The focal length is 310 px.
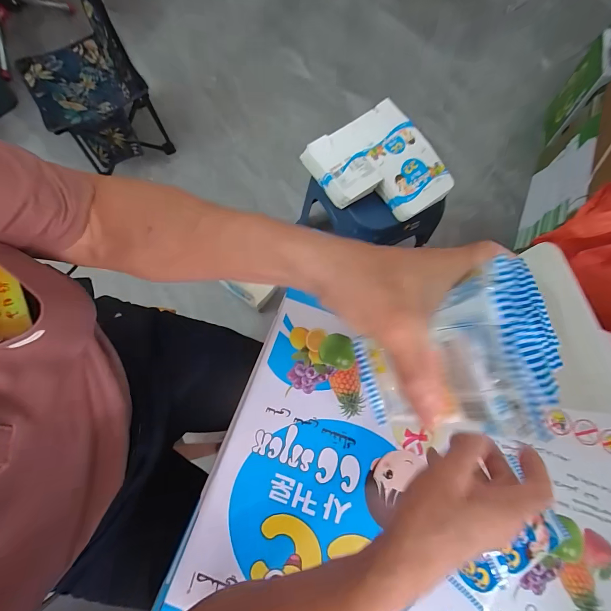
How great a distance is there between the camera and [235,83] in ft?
4.510

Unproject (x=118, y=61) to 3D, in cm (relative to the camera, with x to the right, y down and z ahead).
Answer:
(-60.5, -79.0, 100.2)

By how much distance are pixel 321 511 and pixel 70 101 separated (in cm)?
137.2

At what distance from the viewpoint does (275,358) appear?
1.340 feet

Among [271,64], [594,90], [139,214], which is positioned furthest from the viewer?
[271,64]

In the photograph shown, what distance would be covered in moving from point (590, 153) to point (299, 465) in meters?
1.342

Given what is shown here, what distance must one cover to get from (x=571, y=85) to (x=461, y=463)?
1745 mm

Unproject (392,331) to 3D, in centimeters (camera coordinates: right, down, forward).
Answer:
(5.1, 1.5, 18.2)

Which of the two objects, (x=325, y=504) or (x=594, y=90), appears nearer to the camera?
(x=325, y=504)

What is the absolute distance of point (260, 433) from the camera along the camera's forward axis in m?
0.382

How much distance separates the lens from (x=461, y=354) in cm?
17.4

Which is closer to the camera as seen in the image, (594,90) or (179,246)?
(179,246)

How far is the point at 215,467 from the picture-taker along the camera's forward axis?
0.374m

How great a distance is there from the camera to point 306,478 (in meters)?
0.371

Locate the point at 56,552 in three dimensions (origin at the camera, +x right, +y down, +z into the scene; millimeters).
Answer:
(-197, 196, 246)

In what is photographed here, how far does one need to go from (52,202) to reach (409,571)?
36.4cm

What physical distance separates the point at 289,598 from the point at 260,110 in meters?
1.586

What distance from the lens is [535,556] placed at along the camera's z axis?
35.3 centimetres

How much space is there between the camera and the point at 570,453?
0.390 metres

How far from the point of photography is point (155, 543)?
0.392m

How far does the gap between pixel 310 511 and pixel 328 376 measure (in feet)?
0.508

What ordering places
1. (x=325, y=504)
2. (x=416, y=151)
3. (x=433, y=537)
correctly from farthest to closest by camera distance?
1. (x=416, y=151)
2. (x=325, y=504)
3. (x=433, y=537)
